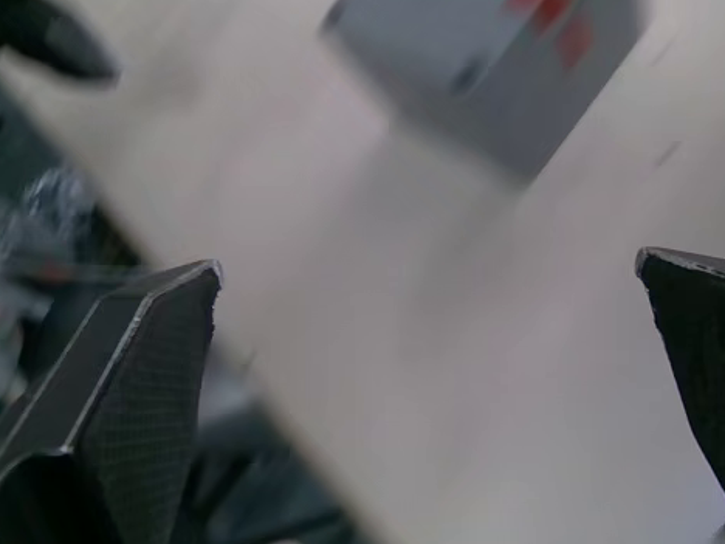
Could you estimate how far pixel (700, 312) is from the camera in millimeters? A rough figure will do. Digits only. 83
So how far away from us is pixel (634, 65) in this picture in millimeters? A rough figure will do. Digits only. 207
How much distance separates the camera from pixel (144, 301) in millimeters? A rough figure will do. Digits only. 77
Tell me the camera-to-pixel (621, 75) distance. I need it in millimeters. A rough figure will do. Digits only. 209
